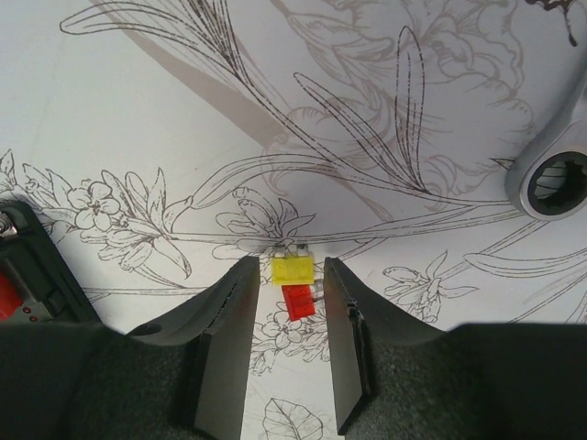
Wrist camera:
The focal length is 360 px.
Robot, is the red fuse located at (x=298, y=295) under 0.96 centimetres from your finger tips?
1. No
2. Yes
1. No
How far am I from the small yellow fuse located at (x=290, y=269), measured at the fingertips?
1.1 centimetres
